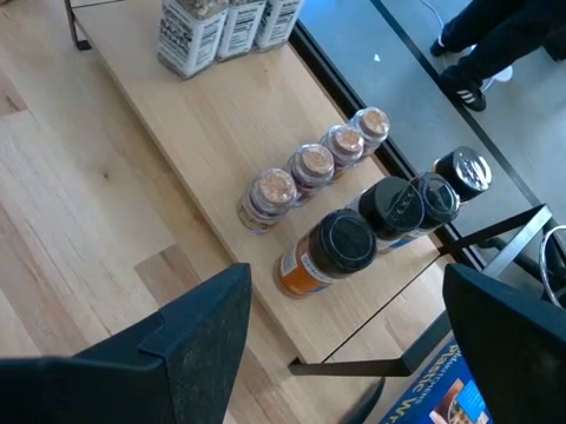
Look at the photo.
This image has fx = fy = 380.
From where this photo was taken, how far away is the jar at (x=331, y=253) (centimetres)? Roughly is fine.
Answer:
25 cm
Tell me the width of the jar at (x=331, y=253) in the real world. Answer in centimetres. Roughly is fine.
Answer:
4 cm
